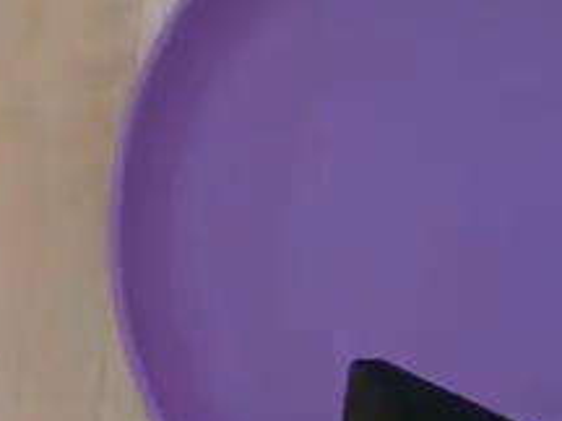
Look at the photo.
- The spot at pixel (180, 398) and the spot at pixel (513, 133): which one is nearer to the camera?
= spot at pixel (180, 398)
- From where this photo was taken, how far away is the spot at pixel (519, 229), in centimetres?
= 20.1
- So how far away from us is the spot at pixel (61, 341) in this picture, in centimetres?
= 19.8
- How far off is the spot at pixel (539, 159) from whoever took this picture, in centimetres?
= 20.5
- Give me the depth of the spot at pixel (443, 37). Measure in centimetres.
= 21.5
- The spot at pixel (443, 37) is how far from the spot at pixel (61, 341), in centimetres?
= 11.6
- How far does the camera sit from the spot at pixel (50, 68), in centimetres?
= 22.0
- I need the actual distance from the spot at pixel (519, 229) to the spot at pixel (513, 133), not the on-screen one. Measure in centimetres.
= 2.3
